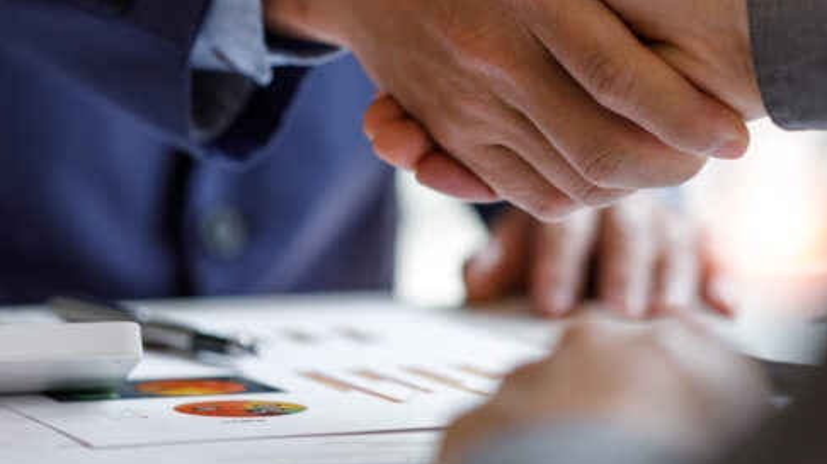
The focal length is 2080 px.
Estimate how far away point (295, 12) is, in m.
0.846
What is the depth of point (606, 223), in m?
1.039
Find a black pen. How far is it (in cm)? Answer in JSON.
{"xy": [155, 328], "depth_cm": 83.0}
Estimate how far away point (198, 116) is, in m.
0.898
